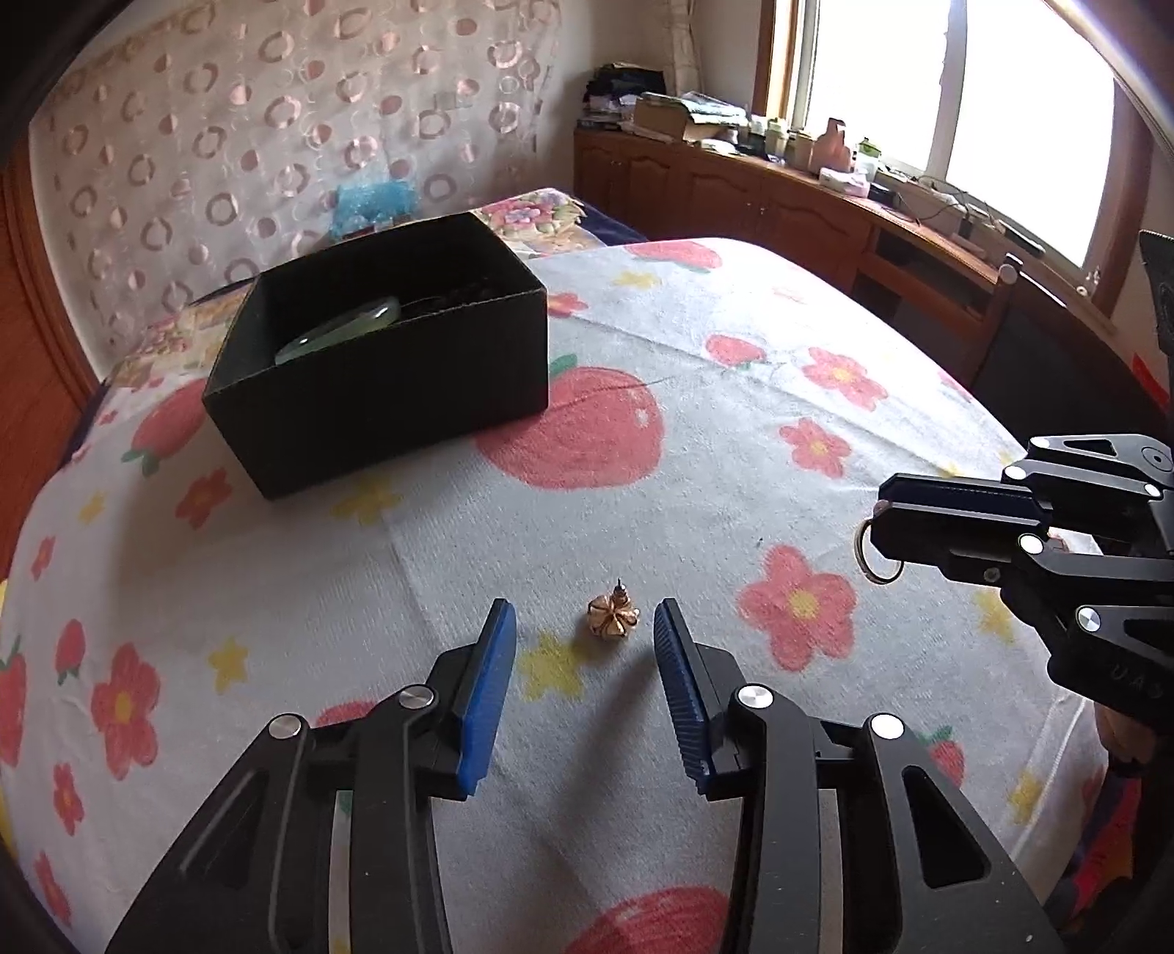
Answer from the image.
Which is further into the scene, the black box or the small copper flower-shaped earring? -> black box
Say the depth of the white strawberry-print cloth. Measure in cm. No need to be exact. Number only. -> 18
